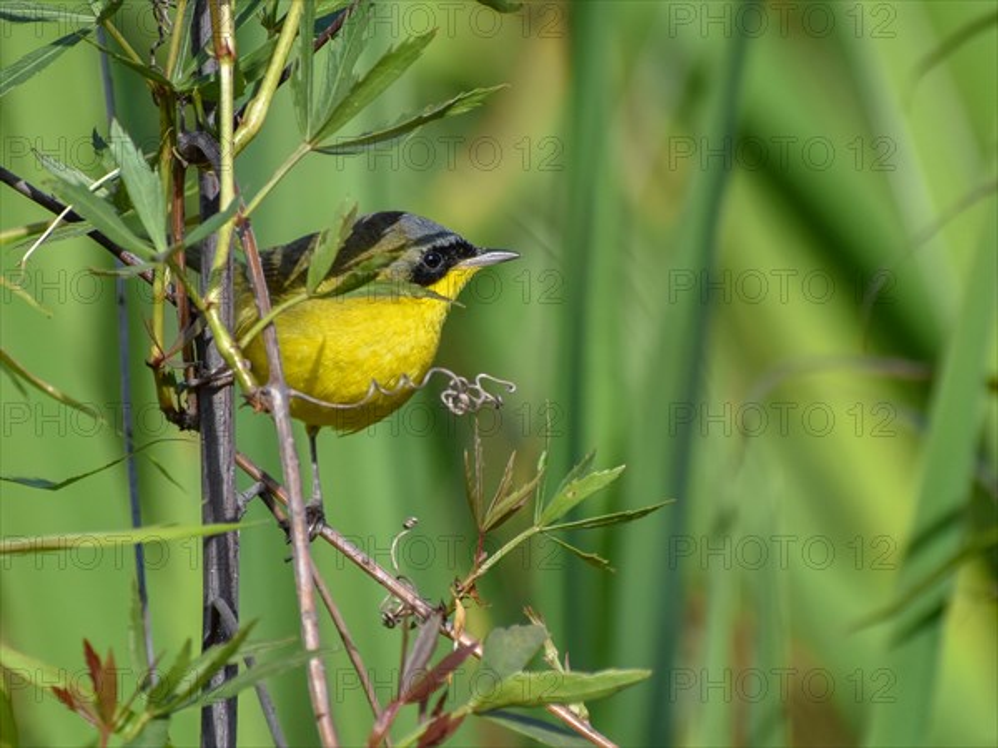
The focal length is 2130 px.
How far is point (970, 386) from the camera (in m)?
0.80
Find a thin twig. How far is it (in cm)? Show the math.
Location: (127, 401)
Edge pixels: (102, 27), (152, 680)
Size in the image = √((152 - 102)² + (680 - 27)²) = 655 px
Physical size ≈ 15.5 cm
Depth = focal length · physical size / size in the image = 2130 · 15.5 / 655 = 50.4 cm
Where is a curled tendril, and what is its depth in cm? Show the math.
Location: (451, 396)
Edge pixels: (291, 396), (514, 389)
Size in the image = √((514 - 291)² + (396 - 389)²) = 223 px
Physical size ≈ 5.5 cm
Depth = focal length · physical size / size in the image = 2130 · 5.5 / 223 = 52.5 cm
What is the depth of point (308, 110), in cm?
44.2
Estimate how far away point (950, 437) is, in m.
0.80
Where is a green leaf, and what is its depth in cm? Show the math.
Location: (410, 123)
Edge pixels: (318, 152), (504, 87)
Size in the image = √((504 - 318)² + (152 - 87)²) = 197 px
Physical size ≈ 4.3 cm
Depth = focal length · physical size / size in the image = 2130 · 4.3 / 197 = 46.5 cm
